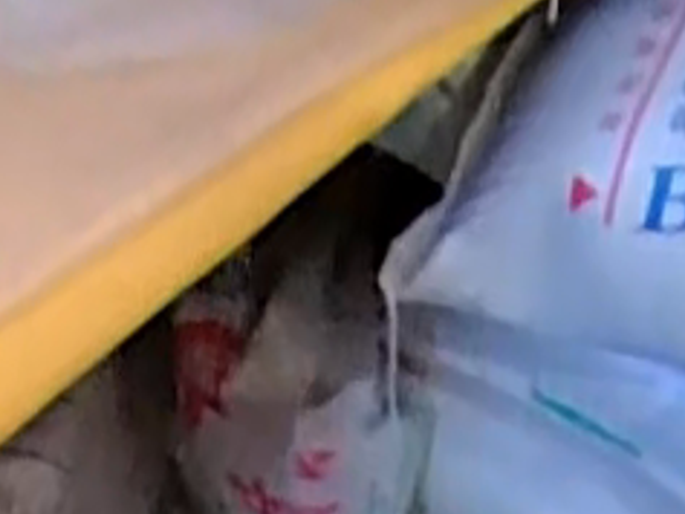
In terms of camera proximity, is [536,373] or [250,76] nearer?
[250,76]

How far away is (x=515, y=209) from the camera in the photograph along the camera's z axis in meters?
1.053

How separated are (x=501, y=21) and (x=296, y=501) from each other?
1.250ft

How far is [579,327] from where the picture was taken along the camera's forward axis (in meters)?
1.084

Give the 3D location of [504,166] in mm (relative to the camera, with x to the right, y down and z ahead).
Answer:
(97, -54, 1043)

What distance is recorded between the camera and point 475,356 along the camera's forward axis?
1.271m

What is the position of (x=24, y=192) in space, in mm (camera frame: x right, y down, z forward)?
(-168, -34, 899)

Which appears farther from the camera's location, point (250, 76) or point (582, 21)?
point (582, 21)

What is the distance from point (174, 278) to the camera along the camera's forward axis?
27.83 inches

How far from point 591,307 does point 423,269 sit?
4.12 inches

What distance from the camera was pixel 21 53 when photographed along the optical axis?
822mm

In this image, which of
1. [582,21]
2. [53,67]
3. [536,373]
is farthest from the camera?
[536,373]

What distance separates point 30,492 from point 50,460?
0.027 m

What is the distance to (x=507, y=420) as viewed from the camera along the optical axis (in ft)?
4.219

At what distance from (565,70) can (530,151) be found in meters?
0.052

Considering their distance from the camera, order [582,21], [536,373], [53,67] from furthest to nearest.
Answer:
[536,373], [582,21], [53,67]

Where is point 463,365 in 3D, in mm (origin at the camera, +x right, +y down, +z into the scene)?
(90, 81, 1286)

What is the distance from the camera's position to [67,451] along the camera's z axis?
3.904 ft

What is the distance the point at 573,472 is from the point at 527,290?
0.237 m

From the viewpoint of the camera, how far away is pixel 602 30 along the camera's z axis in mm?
1014

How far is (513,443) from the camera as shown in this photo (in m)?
1.292

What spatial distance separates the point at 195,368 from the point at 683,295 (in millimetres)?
397
